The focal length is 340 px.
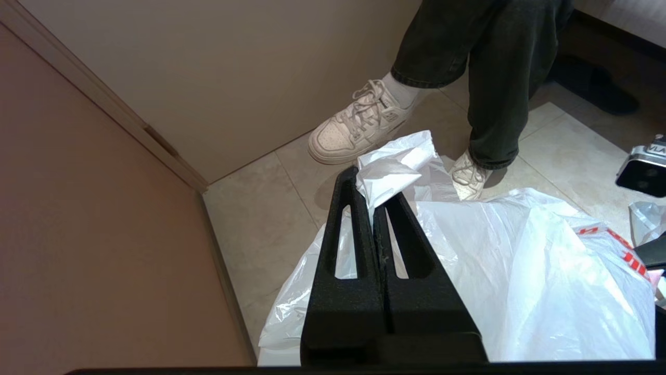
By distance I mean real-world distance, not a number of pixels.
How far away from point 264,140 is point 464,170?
54.3cm

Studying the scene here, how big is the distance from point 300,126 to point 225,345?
0.61 m

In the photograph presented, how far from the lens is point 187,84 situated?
73.7 centimetres

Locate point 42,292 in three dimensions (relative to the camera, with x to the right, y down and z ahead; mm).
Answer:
(-275, 94, 319)

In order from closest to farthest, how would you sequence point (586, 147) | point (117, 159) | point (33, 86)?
point (33, 86) → point (117, 159) → point (586, 147)

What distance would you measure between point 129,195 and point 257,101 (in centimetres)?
39.4

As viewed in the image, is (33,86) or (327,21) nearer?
(33,86)

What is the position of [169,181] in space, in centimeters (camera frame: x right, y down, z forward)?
(-37.4, -2.7, 77.1)

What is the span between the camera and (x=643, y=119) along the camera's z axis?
0.85 m

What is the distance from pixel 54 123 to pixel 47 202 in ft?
0.55

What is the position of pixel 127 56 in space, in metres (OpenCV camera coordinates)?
(-0.397, -0.264, 0.647)

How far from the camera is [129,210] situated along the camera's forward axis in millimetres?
538

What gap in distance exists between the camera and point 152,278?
19.87 inches

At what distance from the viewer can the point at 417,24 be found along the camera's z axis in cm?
59.2

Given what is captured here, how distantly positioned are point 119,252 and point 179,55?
430 millimetres

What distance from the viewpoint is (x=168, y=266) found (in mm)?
566

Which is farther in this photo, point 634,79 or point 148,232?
point 634,79

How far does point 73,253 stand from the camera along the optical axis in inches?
14.96

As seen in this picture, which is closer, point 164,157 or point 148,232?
point 148,232

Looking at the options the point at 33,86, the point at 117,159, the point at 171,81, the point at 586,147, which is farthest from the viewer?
the point at 586,147

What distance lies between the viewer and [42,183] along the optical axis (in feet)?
1.30

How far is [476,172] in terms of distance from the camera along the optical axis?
0.81 m

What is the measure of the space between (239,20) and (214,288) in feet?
1.84
